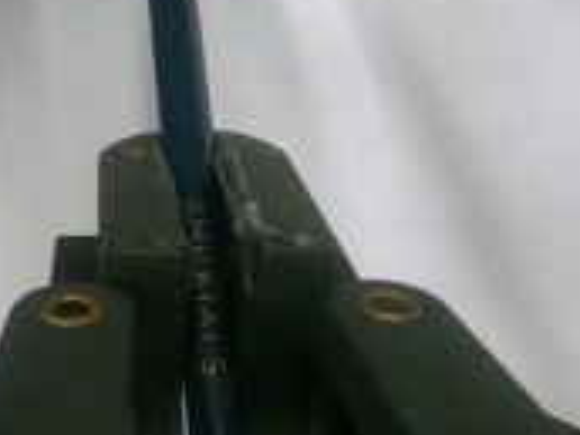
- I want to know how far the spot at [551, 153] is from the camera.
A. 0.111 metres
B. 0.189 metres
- B
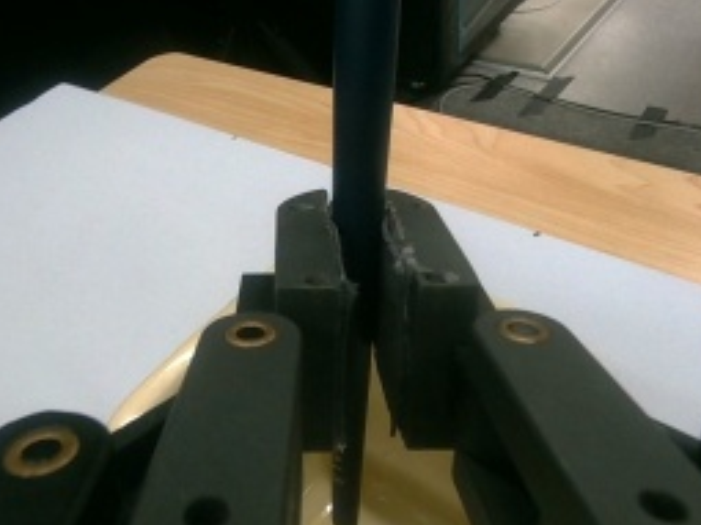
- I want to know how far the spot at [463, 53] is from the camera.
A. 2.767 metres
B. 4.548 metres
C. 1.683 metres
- C
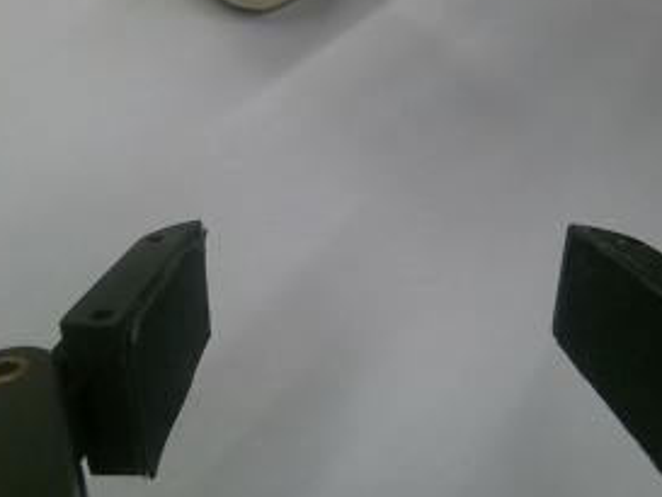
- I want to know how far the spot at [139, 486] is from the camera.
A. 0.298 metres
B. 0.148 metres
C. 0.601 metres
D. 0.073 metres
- B
